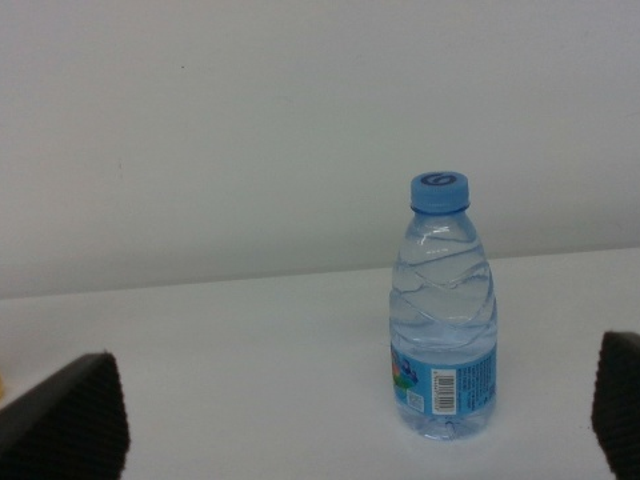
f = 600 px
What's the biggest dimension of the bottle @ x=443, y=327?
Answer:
~16.1 centimetres
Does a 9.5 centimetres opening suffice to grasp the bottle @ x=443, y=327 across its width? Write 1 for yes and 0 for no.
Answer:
1
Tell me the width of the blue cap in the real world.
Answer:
~2.9 centimetres
